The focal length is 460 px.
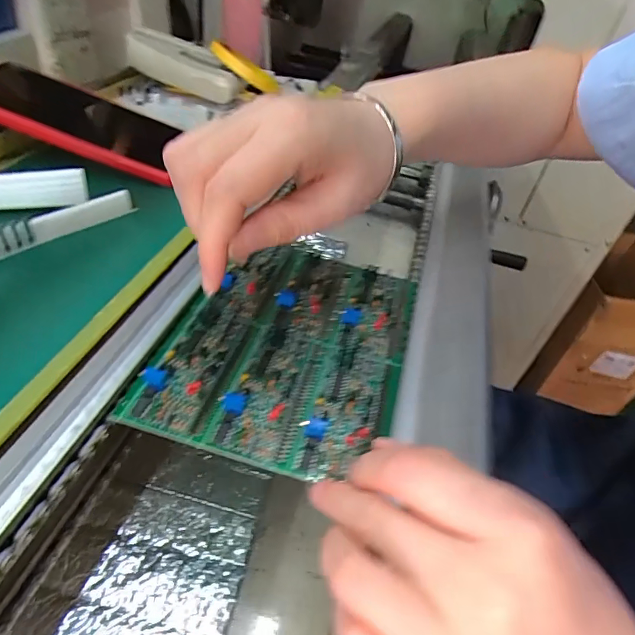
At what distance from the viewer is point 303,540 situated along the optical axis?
0.284 meters

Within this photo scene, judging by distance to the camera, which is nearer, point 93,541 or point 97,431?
point 97,431

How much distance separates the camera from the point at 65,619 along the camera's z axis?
0.231 m

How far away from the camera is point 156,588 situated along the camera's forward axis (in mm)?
247

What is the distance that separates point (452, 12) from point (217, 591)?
4.158 feet

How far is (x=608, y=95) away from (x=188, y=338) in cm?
28.7

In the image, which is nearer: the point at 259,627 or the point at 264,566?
the point at 259,627

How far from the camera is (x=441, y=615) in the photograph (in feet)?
0.410

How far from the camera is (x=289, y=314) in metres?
0.277

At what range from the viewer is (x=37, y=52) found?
1.562 ft

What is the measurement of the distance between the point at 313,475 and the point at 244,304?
11.5 centimetres

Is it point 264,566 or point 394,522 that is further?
point 264,566

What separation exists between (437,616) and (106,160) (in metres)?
0.347

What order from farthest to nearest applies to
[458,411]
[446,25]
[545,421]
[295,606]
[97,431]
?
[446,25] → [545,421] → [295,606] → [458,411] → [97,431]

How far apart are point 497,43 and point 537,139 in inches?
36.41

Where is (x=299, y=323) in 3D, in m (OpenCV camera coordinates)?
(-0.011, 0.004, 0.273)

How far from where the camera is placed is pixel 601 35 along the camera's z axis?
2.290ft

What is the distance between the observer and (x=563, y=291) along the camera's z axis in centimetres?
95.6

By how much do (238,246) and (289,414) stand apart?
0.089 m

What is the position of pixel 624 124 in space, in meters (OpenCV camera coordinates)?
(0.180, -0.114, 0.271)

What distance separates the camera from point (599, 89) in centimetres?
28.5

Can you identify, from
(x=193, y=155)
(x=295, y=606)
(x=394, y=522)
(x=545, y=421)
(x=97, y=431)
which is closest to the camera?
(x=394, y=522)

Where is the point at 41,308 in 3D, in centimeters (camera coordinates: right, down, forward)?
(-17.1, -0.6, 28.5)
